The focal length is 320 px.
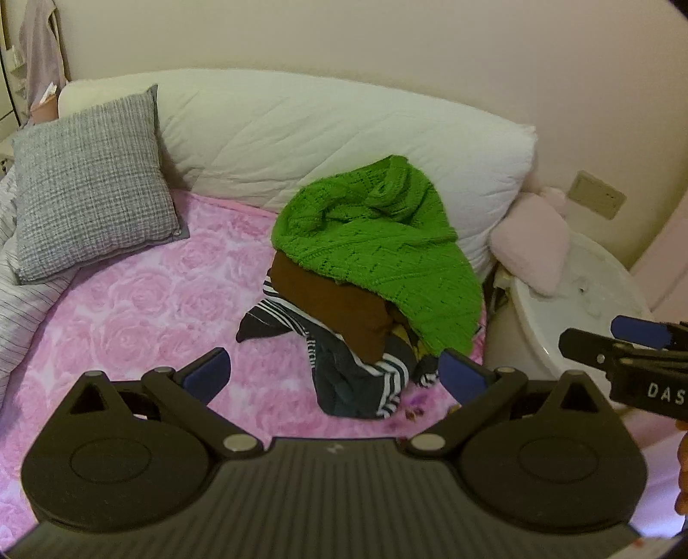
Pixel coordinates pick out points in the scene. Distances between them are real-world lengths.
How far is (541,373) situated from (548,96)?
547 millimetres

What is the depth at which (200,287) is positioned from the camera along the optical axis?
54.4 cm

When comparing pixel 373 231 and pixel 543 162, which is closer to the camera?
pixel 373 231

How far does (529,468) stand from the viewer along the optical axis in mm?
45

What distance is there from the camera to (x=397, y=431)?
0.386 metres

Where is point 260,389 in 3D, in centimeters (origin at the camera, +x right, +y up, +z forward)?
(-10.7, -16.6, 43.2)

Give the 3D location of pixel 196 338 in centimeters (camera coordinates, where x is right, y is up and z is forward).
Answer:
(-22.7, -10.4, 48.3)

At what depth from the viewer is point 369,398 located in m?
0.385

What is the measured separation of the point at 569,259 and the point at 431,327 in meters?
0.492

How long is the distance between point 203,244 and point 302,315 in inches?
12.35

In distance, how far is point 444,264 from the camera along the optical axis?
0.433 m

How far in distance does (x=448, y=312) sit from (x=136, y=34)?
42.43 inches

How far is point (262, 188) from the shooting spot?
0.633m

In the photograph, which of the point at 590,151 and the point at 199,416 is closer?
the point at 199,416

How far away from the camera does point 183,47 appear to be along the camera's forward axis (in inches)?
24.47

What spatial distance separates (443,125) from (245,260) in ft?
1.419

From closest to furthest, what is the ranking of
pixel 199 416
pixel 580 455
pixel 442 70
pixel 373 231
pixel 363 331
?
pixel 580 455
pixel 199 416
pixel 363 331
pixel 373 231
pixel 442 70

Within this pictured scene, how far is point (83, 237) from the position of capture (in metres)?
0.503

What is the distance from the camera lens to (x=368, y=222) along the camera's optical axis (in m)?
0.465

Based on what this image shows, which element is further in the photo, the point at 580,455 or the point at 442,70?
the point at 442,70

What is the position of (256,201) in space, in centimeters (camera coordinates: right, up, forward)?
(-16.9, 15.6, 65.7)

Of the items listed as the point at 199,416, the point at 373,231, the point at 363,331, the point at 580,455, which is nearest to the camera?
the point at 580,455

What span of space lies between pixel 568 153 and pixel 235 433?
0.791 m
